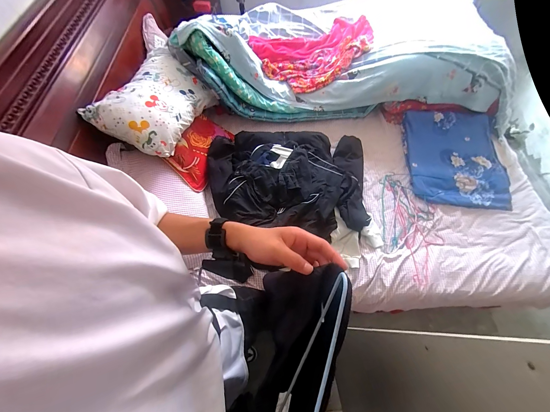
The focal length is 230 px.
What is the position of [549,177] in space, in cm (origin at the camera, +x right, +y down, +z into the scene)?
(223.4, -23.5, 188.4)

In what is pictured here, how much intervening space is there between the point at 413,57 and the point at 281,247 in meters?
1.489

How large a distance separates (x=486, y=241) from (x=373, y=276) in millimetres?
620

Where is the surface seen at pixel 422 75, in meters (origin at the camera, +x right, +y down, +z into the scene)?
(0.804, -0.714, 1.261)

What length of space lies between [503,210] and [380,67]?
1.014 m

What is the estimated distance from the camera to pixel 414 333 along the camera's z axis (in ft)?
3.893

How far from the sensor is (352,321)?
138.0cm

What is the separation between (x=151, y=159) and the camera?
1117 mm

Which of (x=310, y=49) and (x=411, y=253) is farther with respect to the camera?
(x=310, y=49)

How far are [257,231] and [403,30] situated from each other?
198.3 cm

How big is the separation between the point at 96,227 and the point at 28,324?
86 mm

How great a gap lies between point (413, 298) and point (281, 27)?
196.4 cm

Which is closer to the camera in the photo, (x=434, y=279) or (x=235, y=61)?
(x=434, y=279)

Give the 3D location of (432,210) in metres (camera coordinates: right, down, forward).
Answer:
(0.830, 0.023, 1.221)

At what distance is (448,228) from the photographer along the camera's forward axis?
118.2 cm

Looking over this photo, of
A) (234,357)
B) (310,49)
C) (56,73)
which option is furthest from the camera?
(310,49)

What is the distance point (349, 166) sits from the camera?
130.8cm

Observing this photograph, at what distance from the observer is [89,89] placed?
1132 mm

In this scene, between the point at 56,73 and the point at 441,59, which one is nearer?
the point at 56,73

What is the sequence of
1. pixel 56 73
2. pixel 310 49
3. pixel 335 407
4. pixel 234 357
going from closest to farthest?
pixel 234 357
pixel 56 73
pixel 335 407
pixel 310 49

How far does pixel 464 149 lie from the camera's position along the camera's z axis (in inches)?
53.87

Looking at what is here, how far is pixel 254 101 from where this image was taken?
4.331 feet

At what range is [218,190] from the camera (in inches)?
43.80
